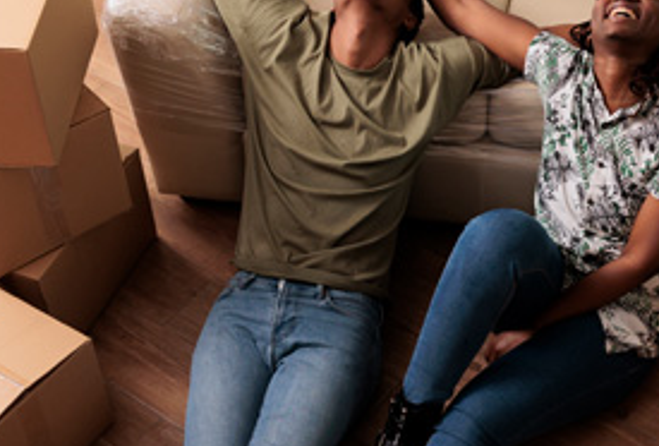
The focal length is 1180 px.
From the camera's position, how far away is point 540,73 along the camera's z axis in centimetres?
191

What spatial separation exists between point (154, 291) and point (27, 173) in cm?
42

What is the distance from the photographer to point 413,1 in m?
2.04

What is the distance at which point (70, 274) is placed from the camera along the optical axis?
2083mm

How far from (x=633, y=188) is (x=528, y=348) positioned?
31 cm

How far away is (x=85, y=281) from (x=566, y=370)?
2.82 ft

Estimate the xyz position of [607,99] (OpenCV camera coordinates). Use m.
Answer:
(0.43, -0.19, 1.82)

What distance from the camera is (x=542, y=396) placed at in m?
1.84

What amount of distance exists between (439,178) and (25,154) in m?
0.75

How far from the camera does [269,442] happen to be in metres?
1.78

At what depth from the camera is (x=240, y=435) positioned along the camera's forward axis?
1.81 meters

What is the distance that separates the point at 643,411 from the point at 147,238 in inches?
38.7

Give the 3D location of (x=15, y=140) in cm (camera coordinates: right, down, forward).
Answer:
(-46, -12, 184)

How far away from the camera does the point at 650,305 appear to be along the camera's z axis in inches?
73.9

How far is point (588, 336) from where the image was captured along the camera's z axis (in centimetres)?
186

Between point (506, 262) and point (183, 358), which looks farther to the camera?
point (183, 358)

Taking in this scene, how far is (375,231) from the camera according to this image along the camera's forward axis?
6.48 ft

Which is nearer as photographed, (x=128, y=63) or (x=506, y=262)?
(x=506, y=262)

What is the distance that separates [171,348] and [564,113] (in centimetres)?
82

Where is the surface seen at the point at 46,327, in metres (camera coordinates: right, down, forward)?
(-0.43, 0.16, 1.89)
